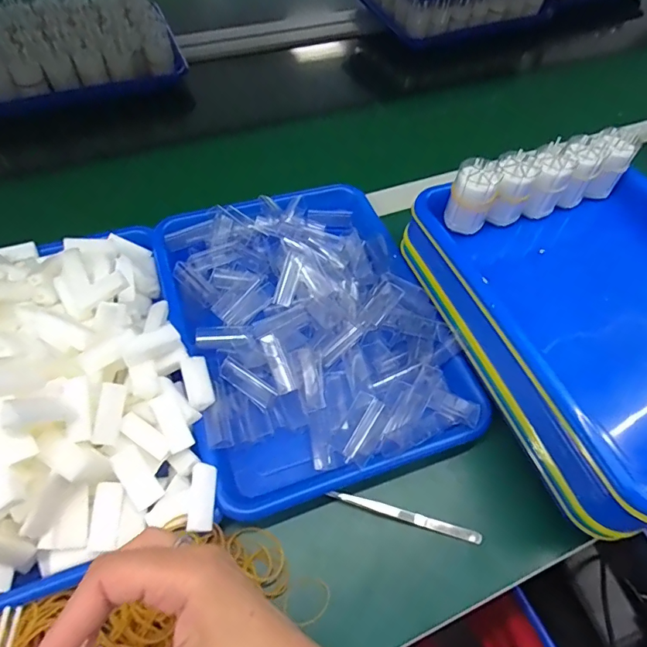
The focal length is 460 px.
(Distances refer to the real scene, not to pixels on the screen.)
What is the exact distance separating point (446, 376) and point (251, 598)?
279 millimetres

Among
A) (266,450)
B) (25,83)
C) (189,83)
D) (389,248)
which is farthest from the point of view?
(189,83)

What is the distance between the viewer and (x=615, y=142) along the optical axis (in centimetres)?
45.3

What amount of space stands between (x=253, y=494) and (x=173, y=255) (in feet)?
0.869

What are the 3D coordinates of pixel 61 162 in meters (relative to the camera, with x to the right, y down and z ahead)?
(-0.421, -0.259, 0.743)

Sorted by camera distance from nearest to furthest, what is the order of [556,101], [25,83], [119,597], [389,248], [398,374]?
[119,597], [398,374], [389,248], [25,83], [556,101]

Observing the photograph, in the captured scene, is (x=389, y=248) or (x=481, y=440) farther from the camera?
(x=389, y=248)

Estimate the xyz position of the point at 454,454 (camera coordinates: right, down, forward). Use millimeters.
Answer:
(118, 118, 415)

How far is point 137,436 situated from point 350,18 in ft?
3.026

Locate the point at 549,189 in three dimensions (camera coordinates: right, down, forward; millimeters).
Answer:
(217, -129, 444)

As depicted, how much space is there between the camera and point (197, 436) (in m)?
0.368

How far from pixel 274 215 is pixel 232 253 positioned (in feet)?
0.221

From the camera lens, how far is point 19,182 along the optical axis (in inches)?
28.66

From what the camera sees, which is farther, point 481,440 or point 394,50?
point 394,50

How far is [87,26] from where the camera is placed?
0.688 metres

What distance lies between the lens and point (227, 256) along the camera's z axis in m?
0.491

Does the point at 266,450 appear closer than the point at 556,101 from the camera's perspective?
Yes

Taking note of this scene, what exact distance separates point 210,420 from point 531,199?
1.192 ft

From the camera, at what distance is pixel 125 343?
366 millimetres

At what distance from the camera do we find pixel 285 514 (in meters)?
0.376

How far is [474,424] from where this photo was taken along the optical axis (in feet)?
1.277

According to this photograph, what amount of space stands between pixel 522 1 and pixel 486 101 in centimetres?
17.2

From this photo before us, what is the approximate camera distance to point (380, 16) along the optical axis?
34.56 inches
